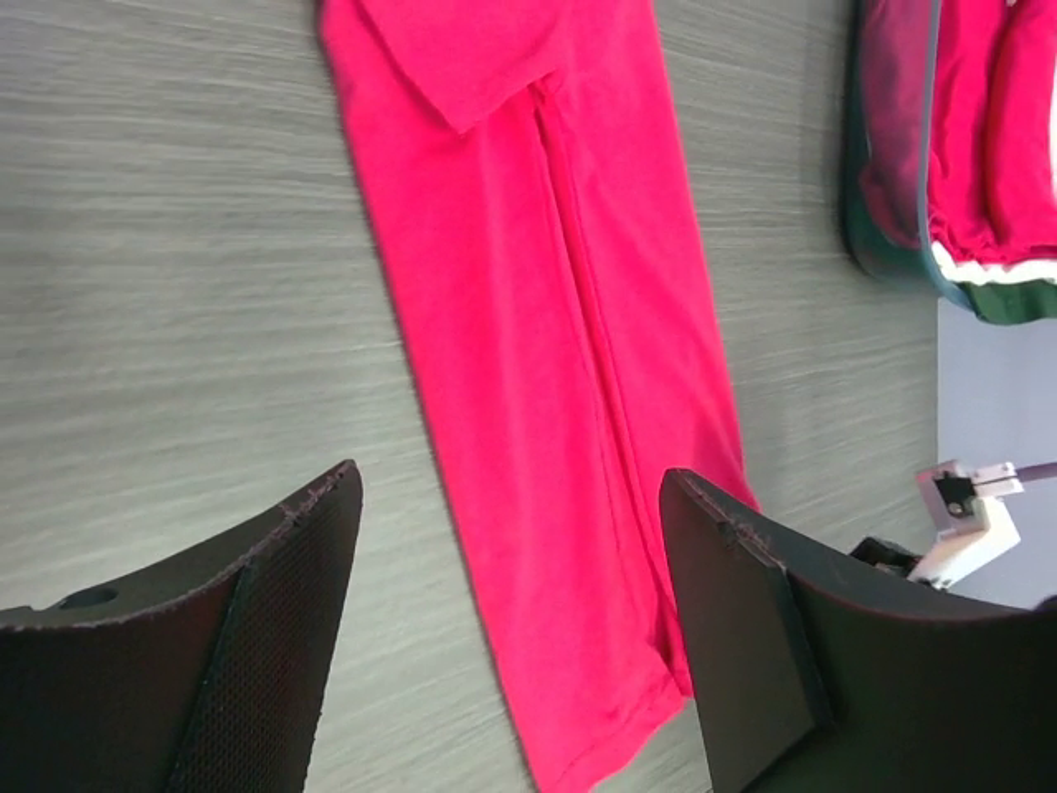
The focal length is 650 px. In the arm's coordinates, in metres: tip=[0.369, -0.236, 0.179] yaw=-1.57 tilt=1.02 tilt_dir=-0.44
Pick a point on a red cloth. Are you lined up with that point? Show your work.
Red cloth: pixel (512, 131)
Where the gripper would land if it went straight down: (304, 443)
Gap right in the picture ≈ 0.097 m
Gap up in the picture ≈ 0.154 m
Picture right, in the arm's axes = (cos(yaw), sin(yaw)) = (cos(-1.57), sin(-1.57)) = (0.001, -1.000)
Picture up, in the arm's axes = (-sin(yaw), cos(yaw)) = (1.000, 0.001)
Move = gap right × picture right + gap up × picture up = 0.097 × (0.001, -1.000) + 0.154 × (1.000, 0.001) = (0.154, -0.097) m
Goal = tip + move = (0.369, -0.236) + (0.154, -0.097) = (0.523, -0.333) m
Length of the move = √(0.154² + (-0.097)²) = 0.182 m
Lined up (within 0.02 m)? 0.182 ≥ 0.02, so no
